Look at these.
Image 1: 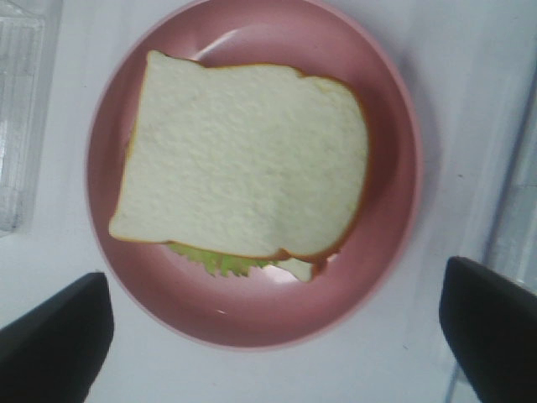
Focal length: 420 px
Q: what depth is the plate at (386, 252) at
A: About 22.2 centimetres from the camera.
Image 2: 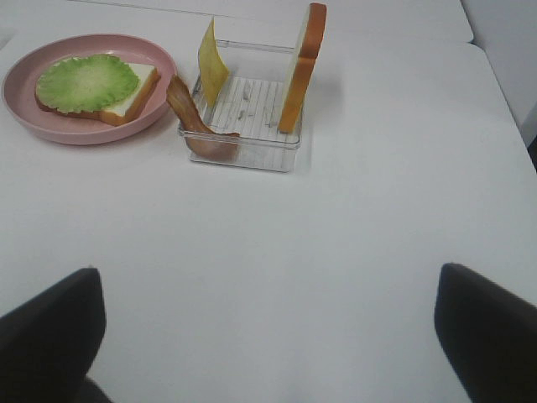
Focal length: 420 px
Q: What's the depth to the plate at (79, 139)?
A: I'd say 46.8 centimetres.
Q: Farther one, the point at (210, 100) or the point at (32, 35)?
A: The point at (32, 35) sits farther back.
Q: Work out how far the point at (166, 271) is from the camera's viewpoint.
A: Roughly 39.1 centimetres from the viewpoint.
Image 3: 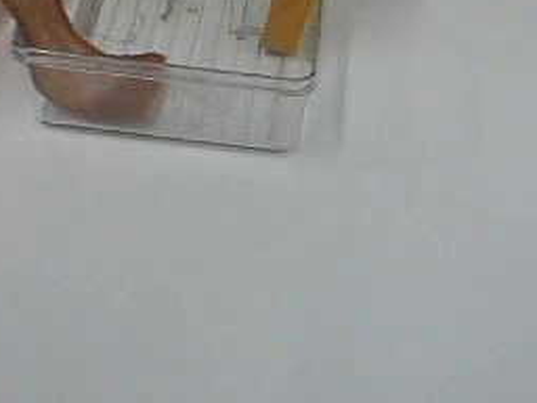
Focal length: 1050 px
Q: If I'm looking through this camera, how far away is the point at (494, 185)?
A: 47.5 centimetres or so.
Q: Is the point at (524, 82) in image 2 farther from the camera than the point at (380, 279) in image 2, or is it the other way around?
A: The point at (524, 82) in image 2, by depth.
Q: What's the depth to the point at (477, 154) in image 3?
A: Approximately 48.7 centimetres.
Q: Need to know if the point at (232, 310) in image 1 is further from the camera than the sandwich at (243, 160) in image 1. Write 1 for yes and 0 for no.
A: 1
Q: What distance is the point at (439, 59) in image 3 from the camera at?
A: Maybe 52.7 centimetres.
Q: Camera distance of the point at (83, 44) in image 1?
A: Maybe 31.4 centimetres.
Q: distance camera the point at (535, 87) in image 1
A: Close to 22.1 centimetres.
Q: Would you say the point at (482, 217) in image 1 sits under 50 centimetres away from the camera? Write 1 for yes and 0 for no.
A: 1
